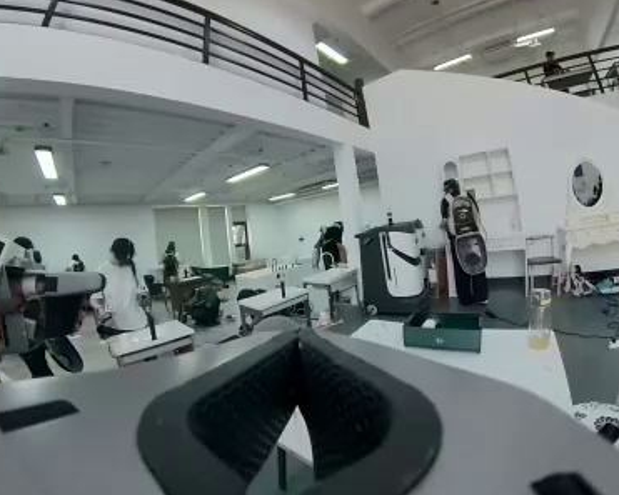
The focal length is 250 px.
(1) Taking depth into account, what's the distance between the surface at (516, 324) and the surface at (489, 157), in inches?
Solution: Best guess: 83.9 in.
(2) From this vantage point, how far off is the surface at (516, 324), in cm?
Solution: It's about 198.7 cm away.
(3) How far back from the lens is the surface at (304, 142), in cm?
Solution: 372.2 cm from the camera.
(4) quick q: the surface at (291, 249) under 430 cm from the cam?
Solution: no
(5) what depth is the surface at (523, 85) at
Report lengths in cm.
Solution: Roughly 232.8 cm.
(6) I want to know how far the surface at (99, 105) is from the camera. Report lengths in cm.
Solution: I'd say 171.3 cm.
